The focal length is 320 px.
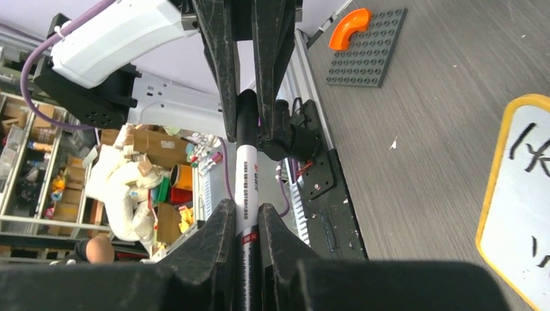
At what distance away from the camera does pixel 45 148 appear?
3.466 meters

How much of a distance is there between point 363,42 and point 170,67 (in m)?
0.471

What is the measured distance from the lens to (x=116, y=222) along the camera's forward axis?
3.068 metres

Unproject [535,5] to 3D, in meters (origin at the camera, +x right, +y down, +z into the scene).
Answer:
(0.291, -0.168, 0.384)

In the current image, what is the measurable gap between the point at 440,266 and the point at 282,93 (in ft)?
2.428

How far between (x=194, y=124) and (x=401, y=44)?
345mm

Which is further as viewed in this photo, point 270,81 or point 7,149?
point 7,149

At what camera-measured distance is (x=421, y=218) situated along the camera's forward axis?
427mm

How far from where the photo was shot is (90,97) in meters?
0.388

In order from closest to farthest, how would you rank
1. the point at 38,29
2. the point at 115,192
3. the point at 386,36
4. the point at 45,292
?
the point at 45,292 < the point at 386,36 < the point at 38,29 < the point at 115,192

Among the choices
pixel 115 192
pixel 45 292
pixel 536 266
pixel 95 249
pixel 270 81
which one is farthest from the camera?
pixel 115 192

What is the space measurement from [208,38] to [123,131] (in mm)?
3763

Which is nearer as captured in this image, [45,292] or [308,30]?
[45,292]

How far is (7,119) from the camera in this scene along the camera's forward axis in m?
3.440

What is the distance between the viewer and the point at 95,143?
0.736 metres

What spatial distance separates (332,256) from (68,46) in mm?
466

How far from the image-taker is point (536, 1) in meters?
0.384

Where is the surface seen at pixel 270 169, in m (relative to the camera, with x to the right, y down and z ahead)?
(-0.010, 0.031, 0.725)

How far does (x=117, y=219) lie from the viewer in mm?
3059

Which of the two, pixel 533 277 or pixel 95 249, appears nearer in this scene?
pixel 533 277

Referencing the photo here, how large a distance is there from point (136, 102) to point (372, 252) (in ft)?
1.298

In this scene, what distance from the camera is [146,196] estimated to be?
3.140 metres

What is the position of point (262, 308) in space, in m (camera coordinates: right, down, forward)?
(-0.004, 0.046, 0.095)
